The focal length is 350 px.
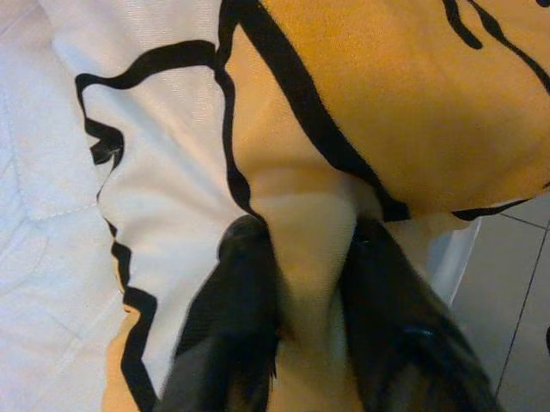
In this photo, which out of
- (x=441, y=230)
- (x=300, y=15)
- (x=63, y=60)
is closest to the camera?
(x=300, y=15)

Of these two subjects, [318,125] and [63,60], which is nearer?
[318,125]

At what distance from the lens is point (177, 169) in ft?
0.36

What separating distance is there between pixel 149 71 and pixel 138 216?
0.154 ft

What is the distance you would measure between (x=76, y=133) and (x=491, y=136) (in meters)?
0.14

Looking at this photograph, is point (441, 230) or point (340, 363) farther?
point (441, 230)

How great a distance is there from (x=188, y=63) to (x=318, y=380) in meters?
0.09

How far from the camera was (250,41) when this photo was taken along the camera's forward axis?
0.227 ft

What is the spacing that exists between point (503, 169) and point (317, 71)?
0.159ft

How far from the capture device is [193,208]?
107 millimetres

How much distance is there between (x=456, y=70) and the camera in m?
0.07

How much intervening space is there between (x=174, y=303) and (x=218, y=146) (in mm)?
50

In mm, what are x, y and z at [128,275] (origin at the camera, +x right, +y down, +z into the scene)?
(-52, 24, 120)

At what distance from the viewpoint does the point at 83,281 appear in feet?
0.43

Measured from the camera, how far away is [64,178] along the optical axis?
0.442ft

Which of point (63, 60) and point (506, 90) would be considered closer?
point (506, 90)

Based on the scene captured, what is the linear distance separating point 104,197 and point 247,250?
7.8 centimetres

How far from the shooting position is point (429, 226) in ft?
0.34

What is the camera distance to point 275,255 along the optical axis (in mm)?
72

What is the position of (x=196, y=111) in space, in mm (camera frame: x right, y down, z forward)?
(-24, -28, 104)

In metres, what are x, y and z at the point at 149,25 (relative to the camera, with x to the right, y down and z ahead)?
(-0.038, -0.053, 0.102)

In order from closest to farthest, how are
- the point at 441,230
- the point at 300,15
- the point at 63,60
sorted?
the point at 300,15 < the point at 441,230 < the point at 63,60

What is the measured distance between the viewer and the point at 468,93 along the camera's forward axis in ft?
0.23
